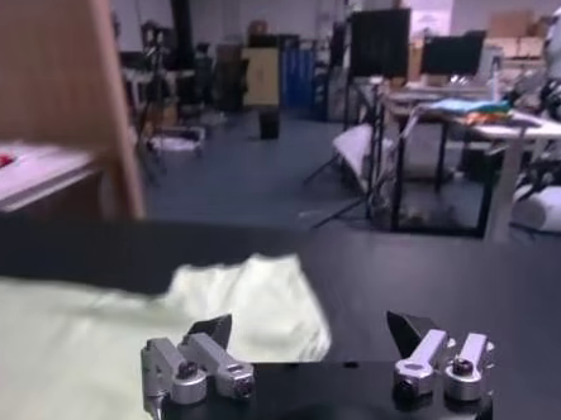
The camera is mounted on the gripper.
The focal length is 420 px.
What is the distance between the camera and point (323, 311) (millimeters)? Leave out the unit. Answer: 462
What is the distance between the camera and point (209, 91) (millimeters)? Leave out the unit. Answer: 6634
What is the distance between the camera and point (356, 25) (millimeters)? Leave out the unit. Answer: 2154
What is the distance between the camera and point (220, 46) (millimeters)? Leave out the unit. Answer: 7321
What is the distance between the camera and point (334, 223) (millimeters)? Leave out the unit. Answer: 2695
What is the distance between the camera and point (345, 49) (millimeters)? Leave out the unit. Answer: 2929
